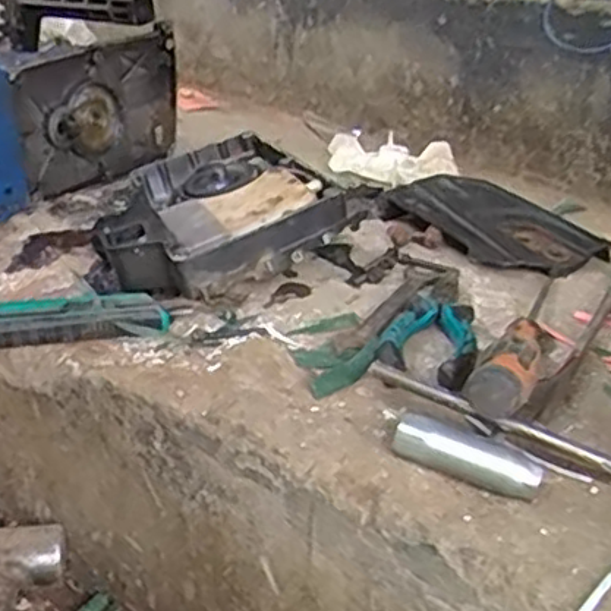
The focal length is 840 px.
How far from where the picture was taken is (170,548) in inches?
19.18

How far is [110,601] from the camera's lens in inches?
21.24

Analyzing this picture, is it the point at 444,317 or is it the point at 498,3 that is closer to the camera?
the point at 444,317

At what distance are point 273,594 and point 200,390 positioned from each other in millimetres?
116

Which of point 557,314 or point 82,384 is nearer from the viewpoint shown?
point 82,384

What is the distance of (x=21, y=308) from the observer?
53.9 cm

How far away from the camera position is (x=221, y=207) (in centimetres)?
59.9

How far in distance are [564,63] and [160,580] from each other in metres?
0.617

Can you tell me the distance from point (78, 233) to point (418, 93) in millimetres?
448

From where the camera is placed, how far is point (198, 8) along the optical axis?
113.2cm

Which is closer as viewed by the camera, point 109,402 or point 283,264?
point 109,402

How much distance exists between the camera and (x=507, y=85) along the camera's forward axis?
0.878 metres

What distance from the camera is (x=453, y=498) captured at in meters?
0.388

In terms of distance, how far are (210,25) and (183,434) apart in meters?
0.805

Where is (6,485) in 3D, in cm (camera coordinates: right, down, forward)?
(-21.7, 13.1, 59.9)

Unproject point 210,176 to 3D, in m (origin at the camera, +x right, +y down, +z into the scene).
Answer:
(-0.074, -0.100, 0.661)

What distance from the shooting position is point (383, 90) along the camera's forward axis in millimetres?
975

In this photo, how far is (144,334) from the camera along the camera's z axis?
0.530 metres

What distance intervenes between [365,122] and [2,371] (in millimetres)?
570

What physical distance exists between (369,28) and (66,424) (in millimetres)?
631

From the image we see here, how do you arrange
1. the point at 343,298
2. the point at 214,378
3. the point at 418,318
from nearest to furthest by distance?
the point at 214,378 → the point at 418,318 → the point at 343,298

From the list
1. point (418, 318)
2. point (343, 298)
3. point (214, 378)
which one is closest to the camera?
point (214, 378)

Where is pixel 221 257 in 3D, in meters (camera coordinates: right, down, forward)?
(-0.055, -0.032, 0.555)
